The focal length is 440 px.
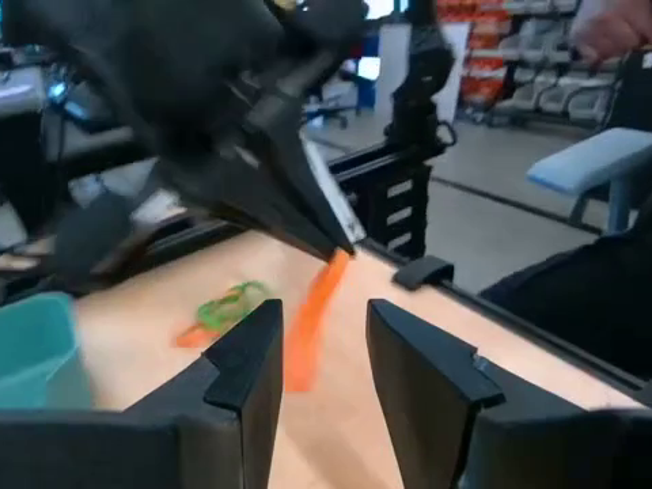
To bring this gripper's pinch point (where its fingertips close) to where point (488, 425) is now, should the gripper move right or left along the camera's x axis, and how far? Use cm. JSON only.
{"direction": "right", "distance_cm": 2.1}

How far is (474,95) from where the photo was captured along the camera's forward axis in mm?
3428

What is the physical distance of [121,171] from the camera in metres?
0.750

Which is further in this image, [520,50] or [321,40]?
[520,50]

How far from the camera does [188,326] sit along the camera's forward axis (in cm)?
37.2

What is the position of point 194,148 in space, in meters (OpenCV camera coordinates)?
(-0.057, -0.042, 0.188)

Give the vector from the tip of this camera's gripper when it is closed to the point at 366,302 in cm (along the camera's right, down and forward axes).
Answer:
(3.3, 3.0, 27.6)

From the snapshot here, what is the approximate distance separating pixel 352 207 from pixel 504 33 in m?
3.119

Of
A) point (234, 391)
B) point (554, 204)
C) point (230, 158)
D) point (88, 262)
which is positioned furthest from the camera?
point (554, 204)

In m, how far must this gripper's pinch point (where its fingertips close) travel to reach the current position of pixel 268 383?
0.035

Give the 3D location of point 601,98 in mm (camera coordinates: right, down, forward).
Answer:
(1643, -876, 2774)

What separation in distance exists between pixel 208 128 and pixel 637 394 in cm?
30.2

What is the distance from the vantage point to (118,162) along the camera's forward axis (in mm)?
736

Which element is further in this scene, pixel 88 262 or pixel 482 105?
pixel 482 105

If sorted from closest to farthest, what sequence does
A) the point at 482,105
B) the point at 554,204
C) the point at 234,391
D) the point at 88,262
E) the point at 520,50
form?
the point at 234,391 < the point at 88,262 < the point at 554,204 < the point at 520,50 < the point at 482,105

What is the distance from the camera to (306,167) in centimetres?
20.7

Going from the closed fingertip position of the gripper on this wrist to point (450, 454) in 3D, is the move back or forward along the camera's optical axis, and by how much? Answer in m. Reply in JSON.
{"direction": "back", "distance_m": 0.039}

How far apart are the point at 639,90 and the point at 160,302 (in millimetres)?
1047

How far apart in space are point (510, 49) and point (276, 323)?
355.3 centimetres

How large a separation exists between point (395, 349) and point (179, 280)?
1.243ft

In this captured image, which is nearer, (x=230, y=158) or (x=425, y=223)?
(x=230, y=158)

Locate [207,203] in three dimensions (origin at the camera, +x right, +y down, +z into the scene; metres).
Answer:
(-0.052, -0.018, 0.189)

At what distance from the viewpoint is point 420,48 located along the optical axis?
0.591m

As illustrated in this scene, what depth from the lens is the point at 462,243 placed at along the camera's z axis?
1.935 metres

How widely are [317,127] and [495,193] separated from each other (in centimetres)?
177.2

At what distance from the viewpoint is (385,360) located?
100 mm

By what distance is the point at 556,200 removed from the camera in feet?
7.236
